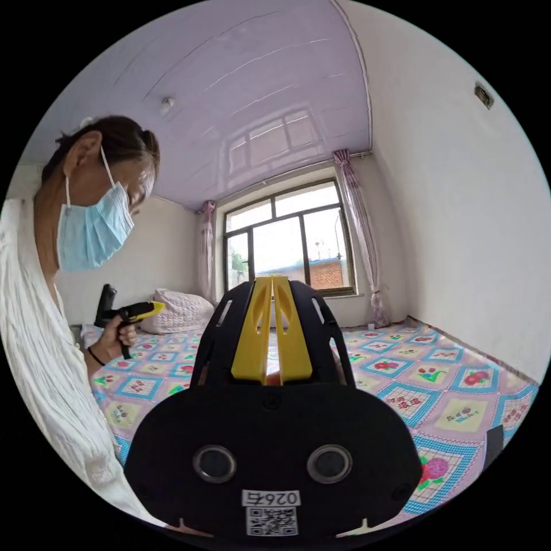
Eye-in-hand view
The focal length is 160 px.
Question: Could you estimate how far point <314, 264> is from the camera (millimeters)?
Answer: around 2322 mm

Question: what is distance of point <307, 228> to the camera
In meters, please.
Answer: around 2.343 m

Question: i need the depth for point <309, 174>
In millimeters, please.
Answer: around 2154 mm

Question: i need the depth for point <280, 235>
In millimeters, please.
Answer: around 2527 mm

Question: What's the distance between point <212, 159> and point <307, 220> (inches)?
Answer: around 64.8 in

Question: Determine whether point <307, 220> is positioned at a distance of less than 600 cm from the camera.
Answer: yes

